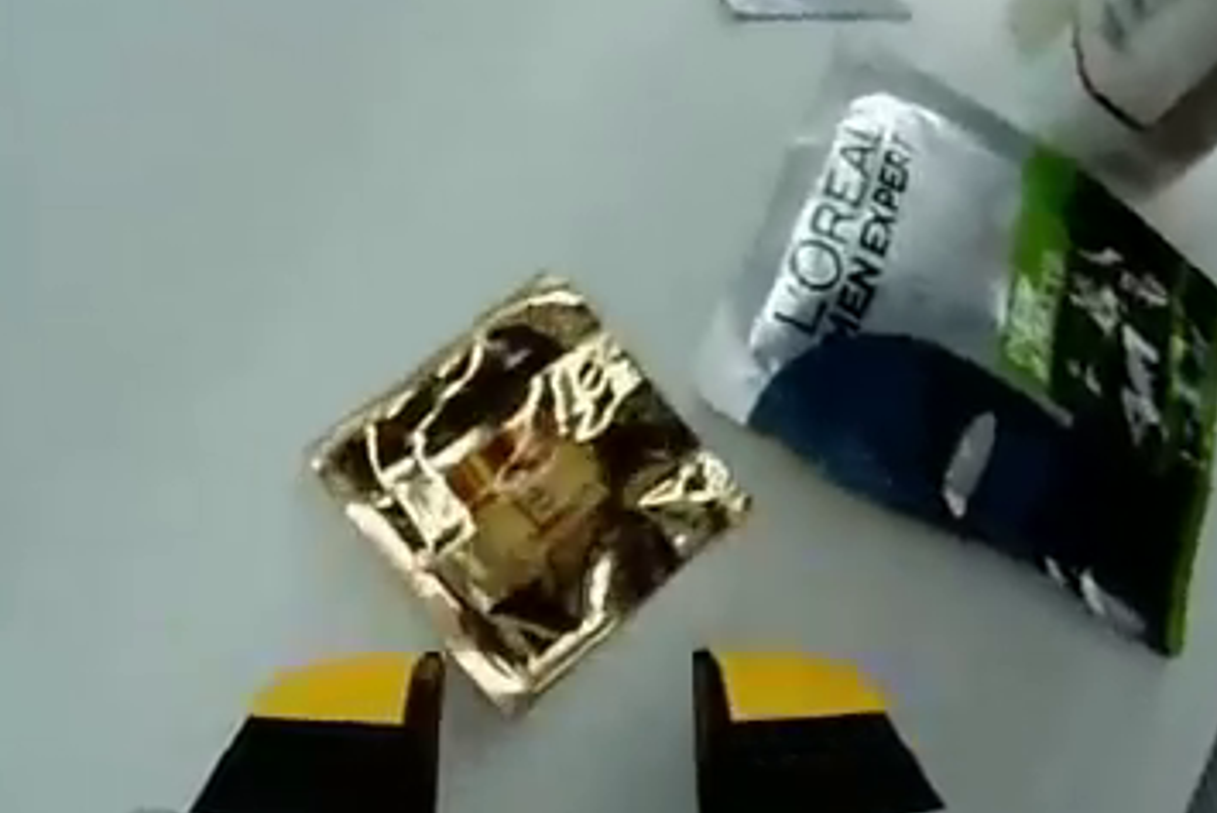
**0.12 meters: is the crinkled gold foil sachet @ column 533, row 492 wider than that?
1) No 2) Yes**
1) No

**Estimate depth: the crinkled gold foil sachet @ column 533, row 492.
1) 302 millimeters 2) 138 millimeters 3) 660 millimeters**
2) 138 millimeters

